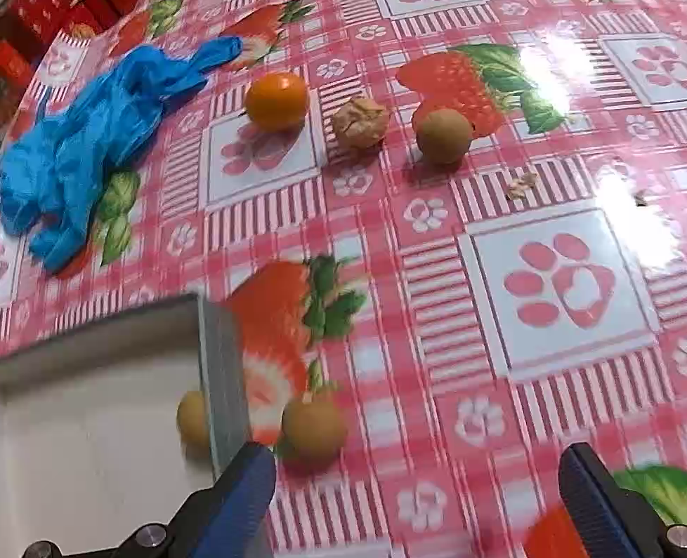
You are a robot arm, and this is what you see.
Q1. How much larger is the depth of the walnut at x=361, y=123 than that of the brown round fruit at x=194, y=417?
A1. About 0.038 m.

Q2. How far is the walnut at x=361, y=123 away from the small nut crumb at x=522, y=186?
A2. About 0.081 m.

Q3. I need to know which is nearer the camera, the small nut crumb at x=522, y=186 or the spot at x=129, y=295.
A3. The small nut crumb at x=522, y=186.

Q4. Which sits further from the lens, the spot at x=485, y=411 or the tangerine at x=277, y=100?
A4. The tangerine at x=277, y=100.

